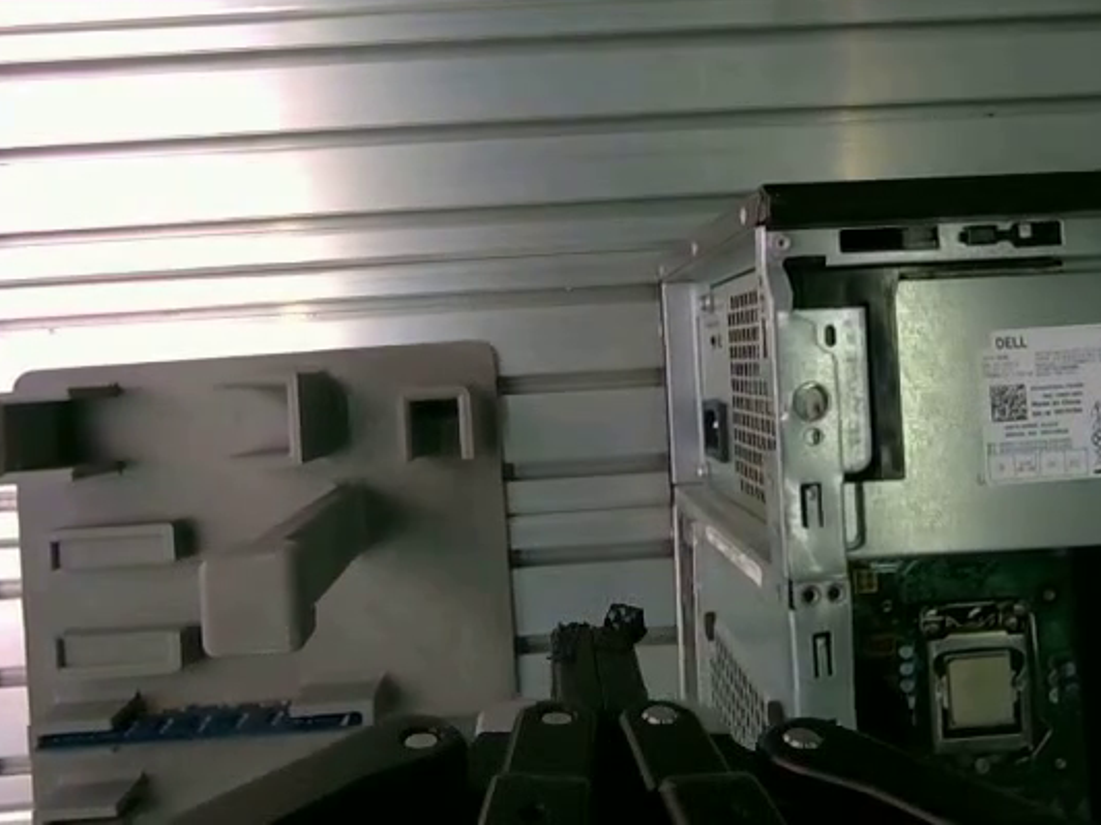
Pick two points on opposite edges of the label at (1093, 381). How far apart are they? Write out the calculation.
True span: about 4.2 cm
Edge pixels: (1090, 325), (1099, 476)
Span in pixels = sqrt((1099 - 1090)^2 + (476 - 325)^2) = 151 px
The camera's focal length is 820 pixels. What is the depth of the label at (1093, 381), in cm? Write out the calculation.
Distance = focal length * true span / span in pixels = 820 * 4.2 / 151 = 22.8 cm
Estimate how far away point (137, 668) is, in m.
0.352
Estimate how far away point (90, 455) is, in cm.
36.6
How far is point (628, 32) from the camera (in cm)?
38.2
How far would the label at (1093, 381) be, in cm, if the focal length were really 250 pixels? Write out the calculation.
Distance = focal length * true span / span in pixels = 250 * 4.2 / 151 = 7.0 cm
